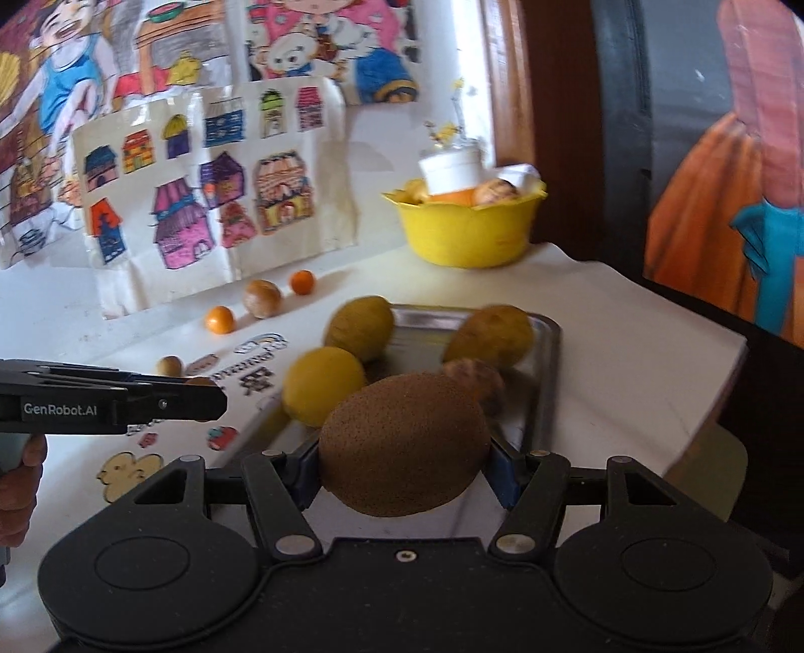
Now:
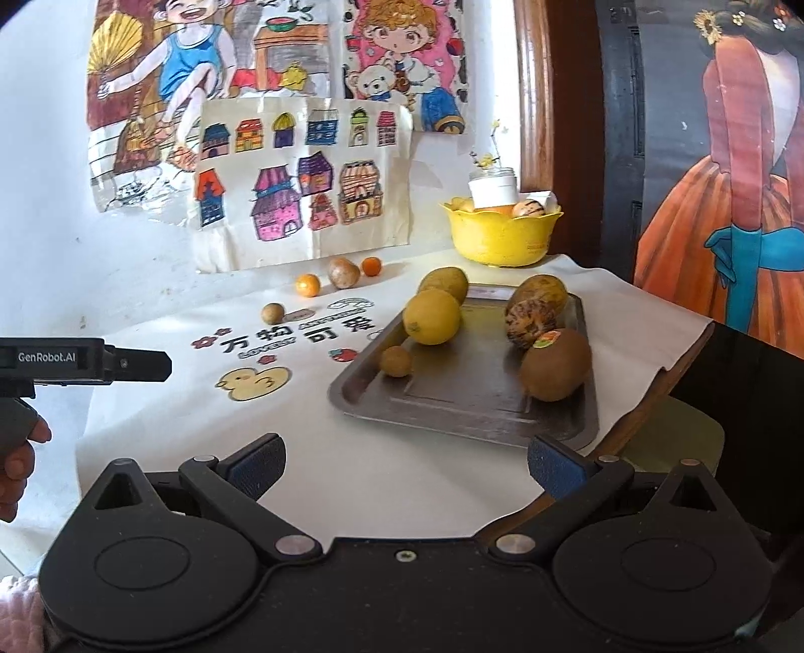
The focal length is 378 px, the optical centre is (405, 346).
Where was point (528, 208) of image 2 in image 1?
[495, 193]
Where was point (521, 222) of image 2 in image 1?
[485, 213]
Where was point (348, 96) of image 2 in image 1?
[255, 77]
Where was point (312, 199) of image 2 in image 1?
[221, 211]
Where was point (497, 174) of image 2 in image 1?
[458, 148]
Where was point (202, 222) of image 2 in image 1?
[104, 259]
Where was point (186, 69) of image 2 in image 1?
[64, 93]
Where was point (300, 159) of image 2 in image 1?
[201, 166]
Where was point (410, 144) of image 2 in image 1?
[344, 123]
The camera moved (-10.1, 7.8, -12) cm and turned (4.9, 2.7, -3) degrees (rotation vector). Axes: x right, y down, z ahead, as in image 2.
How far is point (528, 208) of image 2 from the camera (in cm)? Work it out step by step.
Same point in image 1: (495, 193)
Lens distortion: too large to triangulate
Depth ≈ 53.6 cm
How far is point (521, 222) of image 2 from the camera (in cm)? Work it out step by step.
Same point in image 1: (485, 213)
Lens distortion: too large to triangulate
Depth ≈ 53.8 cm
